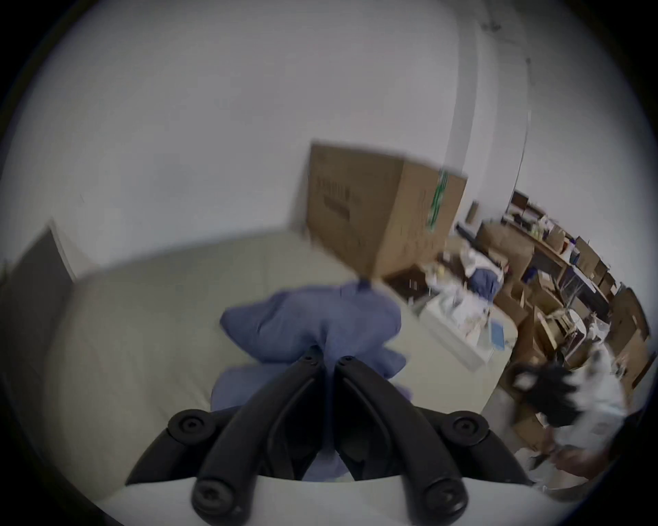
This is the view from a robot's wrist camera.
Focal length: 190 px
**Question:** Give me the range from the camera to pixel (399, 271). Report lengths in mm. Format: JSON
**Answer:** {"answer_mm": 836}

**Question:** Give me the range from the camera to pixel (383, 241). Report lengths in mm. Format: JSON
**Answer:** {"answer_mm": 638}

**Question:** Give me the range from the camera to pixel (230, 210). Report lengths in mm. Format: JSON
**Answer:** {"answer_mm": 872}

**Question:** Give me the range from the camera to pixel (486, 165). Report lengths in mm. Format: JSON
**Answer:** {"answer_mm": 1725}

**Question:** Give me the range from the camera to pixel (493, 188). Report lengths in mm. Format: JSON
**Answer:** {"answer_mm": 1775}

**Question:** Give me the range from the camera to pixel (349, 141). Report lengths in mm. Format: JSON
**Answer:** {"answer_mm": 1012}

